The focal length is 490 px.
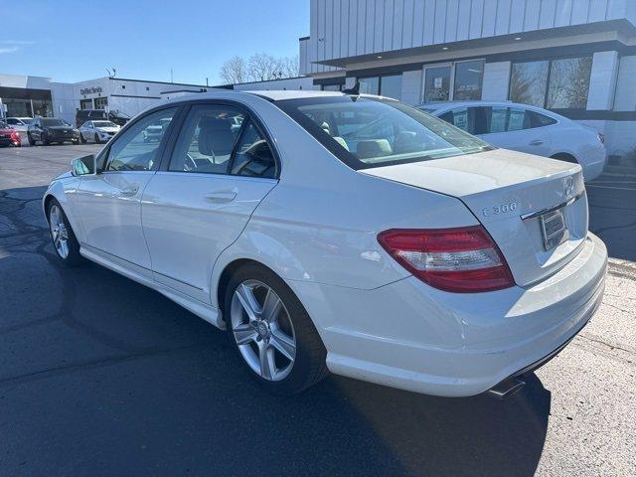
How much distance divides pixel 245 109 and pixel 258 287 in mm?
1086

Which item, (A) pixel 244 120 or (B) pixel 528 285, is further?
(A) pixel 244 120

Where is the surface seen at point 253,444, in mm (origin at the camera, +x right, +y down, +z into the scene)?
(-320, 1031, 2428)

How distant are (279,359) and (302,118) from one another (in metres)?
1.42

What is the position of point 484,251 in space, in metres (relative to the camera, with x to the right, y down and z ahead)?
(0.70, 0.06, 2.03)

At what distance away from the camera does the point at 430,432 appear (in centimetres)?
251

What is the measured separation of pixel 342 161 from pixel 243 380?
59.7 inches

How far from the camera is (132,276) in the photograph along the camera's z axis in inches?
155

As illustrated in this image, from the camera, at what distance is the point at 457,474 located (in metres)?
2.21

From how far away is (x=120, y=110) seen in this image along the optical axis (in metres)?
47.0

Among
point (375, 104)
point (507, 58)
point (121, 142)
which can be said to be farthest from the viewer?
point (507, 58)

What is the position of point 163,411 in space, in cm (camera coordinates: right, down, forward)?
(-86, 96, 270)

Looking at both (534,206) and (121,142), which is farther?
(121,142)

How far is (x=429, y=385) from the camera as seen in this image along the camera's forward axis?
6.90 feet

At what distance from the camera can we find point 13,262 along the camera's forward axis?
5371 millimetres

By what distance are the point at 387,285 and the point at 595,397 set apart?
1.63 m

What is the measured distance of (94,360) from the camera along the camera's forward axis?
3.25 metres

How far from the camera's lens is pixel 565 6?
36.3 ft

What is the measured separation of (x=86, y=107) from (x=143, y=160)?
55.6m

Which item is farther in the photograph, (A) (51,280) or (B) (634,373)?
(A) (51,280)

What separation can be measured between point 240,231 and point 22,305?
2652 mm

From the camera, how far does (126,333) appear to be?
11.9 ft

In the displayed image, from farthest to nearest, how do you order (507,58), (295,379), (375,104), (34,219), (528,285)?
(507,58) → (34,219) → (375,104) → (295,379) → (528,285)
